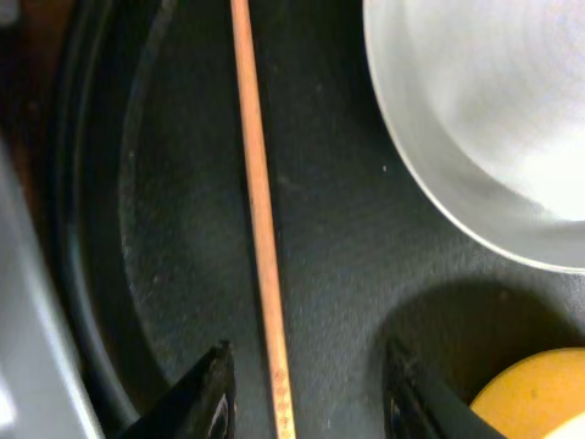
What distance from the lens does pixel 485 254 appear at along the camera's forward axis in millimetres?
160

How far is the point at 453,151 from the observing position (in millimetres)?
148

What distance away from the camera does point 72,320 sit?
13.7cm

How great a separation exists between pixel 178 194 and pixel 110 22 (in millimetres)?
59

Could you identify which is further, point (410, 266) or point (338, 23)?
point (410, 266)

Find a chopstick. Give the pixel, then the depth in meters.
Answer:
(260, 220), 0.150 meters

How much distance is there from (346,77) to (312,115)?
1.8 cm

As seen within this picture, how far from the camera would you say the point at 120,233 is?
0.486ft

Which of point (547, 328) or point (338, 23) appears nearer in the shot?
point (338, 23)

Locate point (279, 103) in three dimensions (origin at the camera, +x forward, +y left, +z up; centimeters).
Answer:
(14.3, 0.5, 4.2)

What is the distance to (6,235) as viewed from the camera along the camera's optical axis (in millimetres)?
113

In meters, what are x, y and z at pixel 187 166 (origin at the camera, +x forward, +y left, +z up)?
(0.146, 0.038, 0.019)

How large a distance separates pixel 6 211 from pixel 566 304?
211mm

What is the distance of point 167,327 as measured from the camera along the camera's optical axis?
0.524ft

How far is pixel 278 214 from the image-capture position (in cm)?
15.2

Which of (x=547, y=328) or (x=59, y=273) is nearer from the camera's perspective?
(x=59, y=273)

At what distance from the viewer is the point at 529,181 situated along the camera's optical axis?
15.3cm

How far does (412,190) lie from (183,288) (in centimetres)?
9.7
